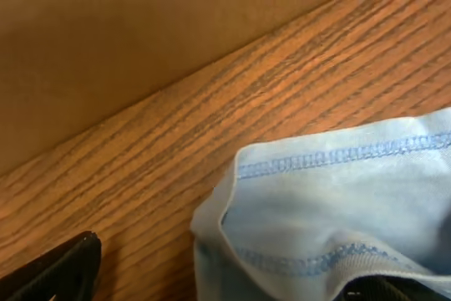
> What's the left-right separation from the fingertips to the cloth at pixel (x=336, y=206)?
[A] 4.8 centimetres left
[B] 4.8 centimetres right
[B]
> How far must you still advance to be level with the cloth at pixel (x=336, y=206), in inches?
0.6 inches
